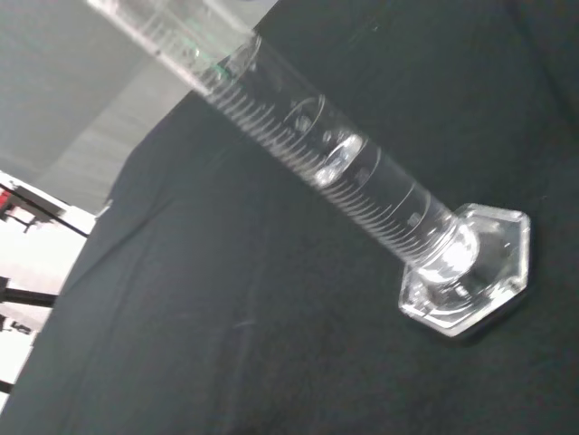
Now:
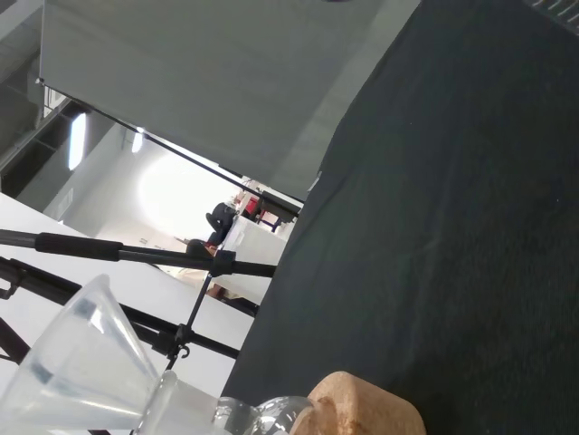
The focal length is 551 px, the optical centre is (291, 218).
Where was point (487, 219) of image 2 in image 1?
[294, 315]
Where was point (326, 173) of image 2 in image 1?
[118, 203]
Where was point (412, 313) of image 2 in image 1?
[229, 385]
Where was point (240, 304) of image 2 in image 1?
out of view
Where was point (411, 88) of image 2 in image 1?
[217, 151]
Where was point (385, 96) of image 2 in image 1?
[189, 146]
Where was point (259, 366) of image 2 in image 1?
[42, 411]
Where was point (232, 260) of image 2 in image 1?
[3, 287]
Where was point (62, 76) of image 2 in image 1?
out of view
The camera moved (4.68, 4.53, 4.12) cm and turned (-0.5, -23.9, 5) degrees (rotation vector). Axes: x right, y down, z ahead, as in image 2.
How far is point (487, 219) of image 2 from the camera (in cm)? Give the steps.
Match in image 1: (294, 315)
Lens distortion: small
Without the rotation = (294, 315) rotated by (0.5, 23.9, -5) degrees = (548, 308)
Shift in y = 308 - 219 = 89 px
Pixels from centre = 308 - 218 = 90 px
Depth = (focal length * move down - pixels from centre * move ahead) / shift = (551 * 4.53 - 90 * 4.12) / 89 = (2496.03 - 370.8) / 89 = 2125.23 / 89 = 23.9 cm
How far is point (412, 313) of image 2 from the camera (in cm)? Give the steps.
Match in image 1: (229, 385)
Lens distortion: small
Without the rotation = (229, 385) rotated by (0.5, 23.9, -5) degrees = (480, 382)
Shift in y = 382 - 313 = 69 px
Pixels from centre = 382 - 218 = 164 px
Depth = (focal length * move down - pixels from centre * move ahead) / shift = (551 * 4.53 - 164 * 4.12) / 69 = (2496.03 - 675.68) / 69 = 1820.35 / 69 = 26.4 cm
